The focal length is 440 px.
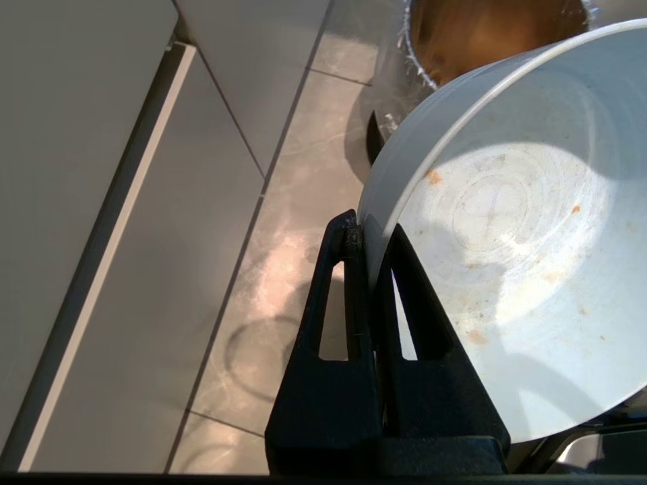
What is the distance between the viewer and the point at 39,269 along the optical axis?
228 mm

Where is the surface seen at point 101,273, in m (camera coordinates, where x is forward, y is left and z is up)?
(0.282, 0.144, -0.021)

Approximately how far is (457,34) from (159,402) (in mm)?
569

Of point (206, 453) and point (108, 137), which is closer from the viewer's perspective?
point (108, 137)

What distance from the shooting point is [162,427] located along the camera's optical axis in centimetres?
47.9

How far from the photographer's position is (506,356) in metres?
0.196

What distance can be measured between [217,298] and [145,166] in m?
0.275

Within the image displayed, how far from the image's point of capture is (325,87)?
75.9 cm

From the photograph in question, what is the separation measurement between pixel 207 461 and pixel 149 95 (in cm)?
56.3

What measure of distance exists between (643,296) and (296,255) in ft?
1.840

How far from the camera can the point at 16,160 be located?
0.644 ft

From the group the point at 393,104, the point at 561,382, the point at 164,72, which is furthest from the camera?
the point at 393,104

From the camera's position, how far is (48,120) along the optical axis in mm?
207

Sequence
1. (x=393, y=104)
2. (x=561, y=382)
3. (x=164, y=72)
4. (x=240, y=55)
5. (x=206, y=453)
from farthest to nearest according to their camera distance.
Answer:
(x=206, y=453) → (x=393, y=104) → (x=240, y=55) → (x=164, y=72) → (x=561, y=382)

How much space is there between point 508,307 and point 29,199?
235mm

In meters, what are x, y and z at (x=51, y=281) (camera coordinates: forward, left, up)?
(0.239, 0.150, -0.022)

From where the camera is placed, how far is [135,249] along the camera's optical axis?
1.033 feet

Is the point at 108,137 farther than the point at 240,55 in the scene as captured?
No

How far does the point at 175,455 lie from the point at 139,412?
312 millimetres

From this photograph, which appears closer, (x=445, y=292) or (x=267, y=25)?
(x=445, y=292)

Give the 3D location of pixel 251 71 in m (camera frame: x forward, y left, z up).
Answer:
(0.446, 0.073, 0.174)

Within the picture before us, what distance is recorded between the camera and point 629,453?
1.393 feet

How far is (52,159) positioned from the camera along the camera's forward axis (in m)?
0.217
